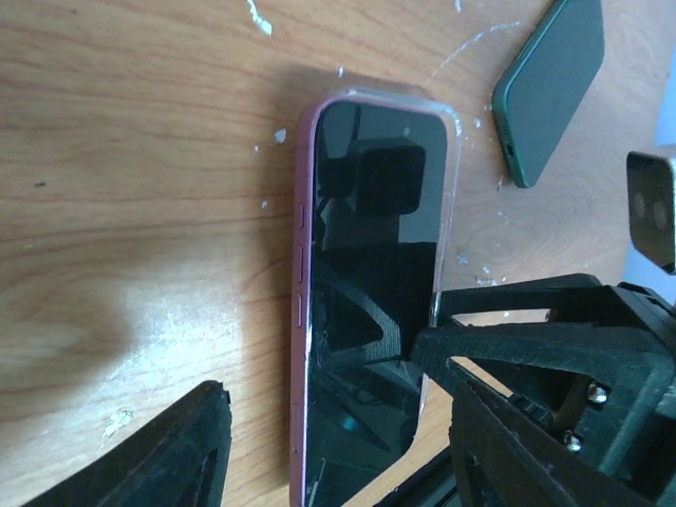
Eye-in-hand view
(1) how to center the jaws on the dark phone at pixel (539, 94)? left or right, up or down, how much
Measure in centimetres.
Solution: 11 centimetres to the right, 6 centimetres up
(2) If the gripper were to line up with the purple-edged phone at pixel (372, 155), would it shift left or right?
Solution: right
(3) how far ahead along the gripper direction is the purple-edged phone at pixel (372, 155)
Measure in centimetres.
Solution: around 7 centimetres
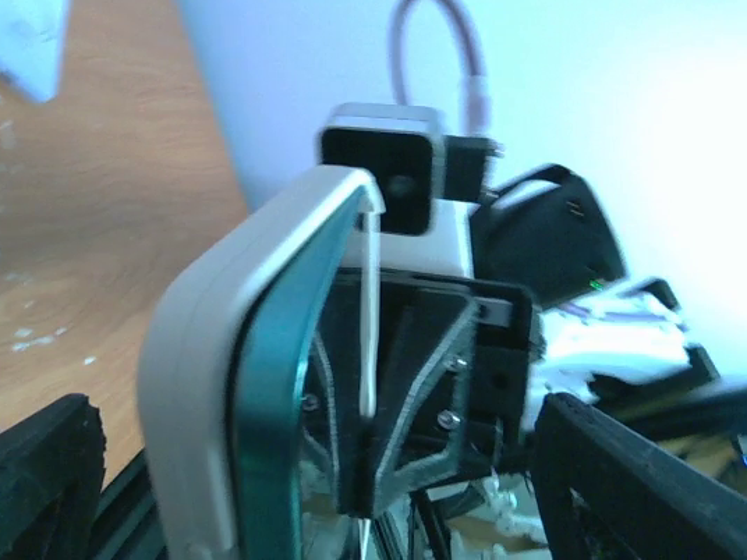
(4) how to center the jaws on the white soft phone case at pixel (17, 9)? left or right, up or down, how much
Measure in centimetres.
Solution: 22 centimetres to the left, 5 centimetres up
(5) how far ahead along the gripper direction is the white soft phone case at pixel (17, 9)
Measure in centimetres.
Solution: around 36 centimetres
